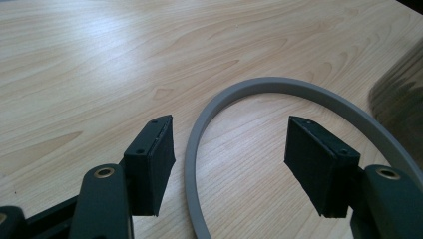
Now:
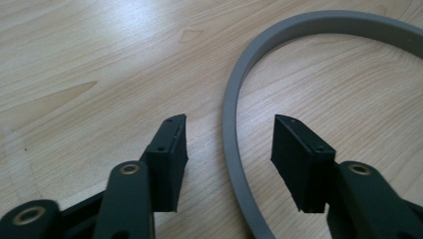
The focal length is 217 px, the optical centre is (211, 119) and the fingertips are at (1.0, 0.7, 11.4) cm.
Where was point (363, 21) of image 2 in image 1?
[295, 85]
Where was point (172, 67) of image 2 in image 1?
[146, 119]
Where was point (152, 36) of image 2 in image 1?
[130, 93]
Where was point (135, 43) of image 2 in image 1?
[116, 99]
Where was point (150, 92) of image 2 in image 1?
[127, 141]
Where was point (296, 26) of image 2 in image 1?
[248, 87]
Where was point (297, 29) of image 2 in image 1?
[248, 89]
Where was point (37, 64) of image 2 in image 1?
[29, 116]
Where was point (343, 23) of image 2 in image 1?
[281, 86]
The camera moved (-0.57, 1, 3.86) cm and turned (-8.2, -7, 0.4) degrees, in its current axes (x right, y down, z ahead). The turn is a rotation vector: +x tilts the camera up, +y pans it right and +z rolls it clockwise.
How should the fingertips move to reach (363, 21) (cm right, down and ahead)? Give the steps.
In image 1: (295, 85)
Lens distortion: small
Without the rotation = (295, 85) rotated by (8.2, 7, -0.4) degrees = (330, 48)
Parallax in x = 330 - 363 = -33 px
Pixels from centre = 330 - 211 = 119 px
Depth = (focal length × move right - pixels from centre × move ahead) / parallax = (217 × (-0.57) - 119 × 3.86) / (-33) = (-123.69 - 459.34) / (-33) = -583.03 / (-33) = 17.7 cm
Right of the camera ≈ 12.6 cm
Down from the camera ≈ -8.1 cm
From the fingertips = (right, down, depth) - fingertips = (12.6, -8.1, 17.7) - (1.0, 0.7, 11.4) = (11.6, -8.8, 6.3) cm
Between the fingers? no
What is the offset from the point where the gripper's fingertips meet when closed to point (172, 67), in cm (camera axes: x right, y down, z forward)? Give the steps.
In image 1: (146, 119)
Lens distortion: small, but there's too little parallax to triangulate reliably
Depth by eye ≈ 14.7 cm
Right of the camera = (x - centre x) × depth / focal length = (172 - 211) × 14.7 / 217 = -2.6 cm
Down from the camera = (y - centre y) × depth / focal length = (67 - 119) × 14.7 / 217 = -3.5 cm
From the fingertips = (right, down, depth) - fingertips = (-2.6, -3.5, 14.7) - (1.0, 0.7, 11.4) = (-3.6, -4.2, 3.3) cm
Between the fingers? no
